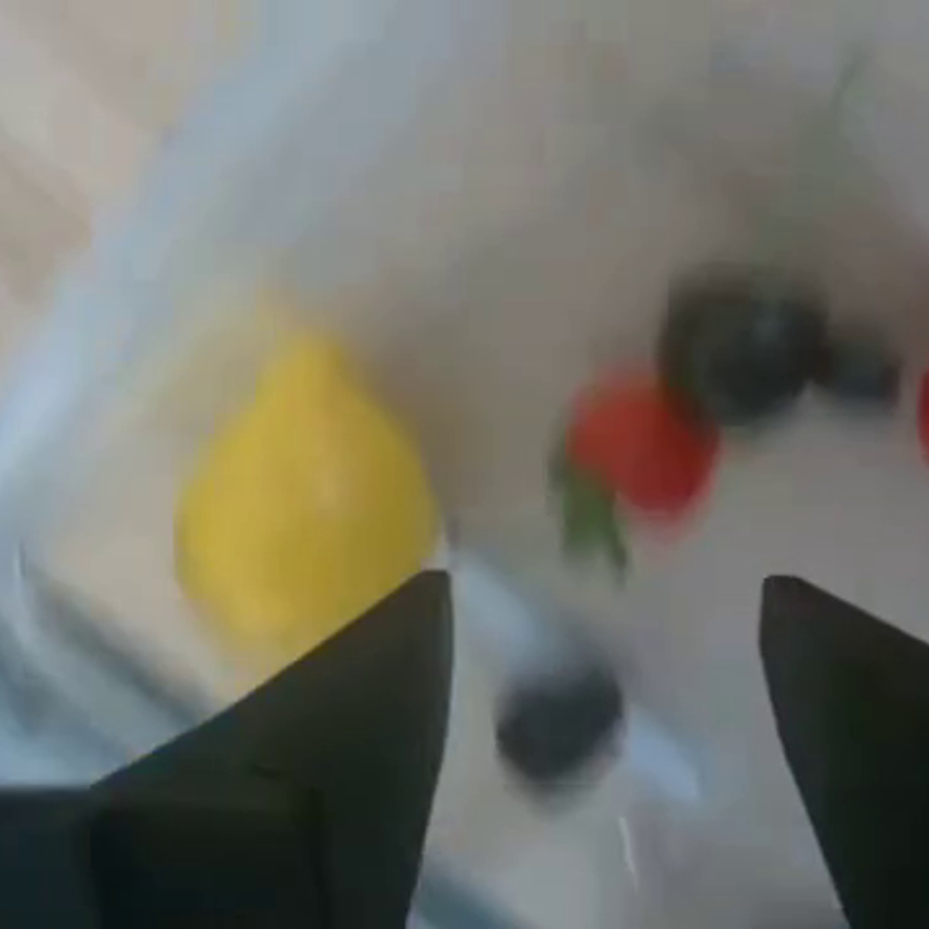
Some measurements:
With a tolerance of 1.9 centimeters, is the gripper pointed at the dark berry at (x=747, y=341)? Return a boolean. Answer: False
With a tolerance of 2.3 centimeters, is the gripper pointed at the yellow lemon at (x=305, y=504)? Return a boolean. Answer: False
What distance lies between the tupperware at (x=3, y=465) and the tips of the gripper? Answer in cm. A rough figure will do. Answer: 15
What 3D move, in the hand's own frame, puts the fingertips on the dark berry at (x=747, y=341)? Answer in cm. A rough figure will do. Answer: 2 right, 3 up and 4 forward
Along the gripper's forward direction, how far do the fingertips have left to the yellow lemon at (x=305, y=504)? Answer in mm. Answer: 29
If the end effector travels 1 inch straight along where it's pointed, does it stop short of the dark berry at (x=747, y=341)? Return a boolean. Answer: True
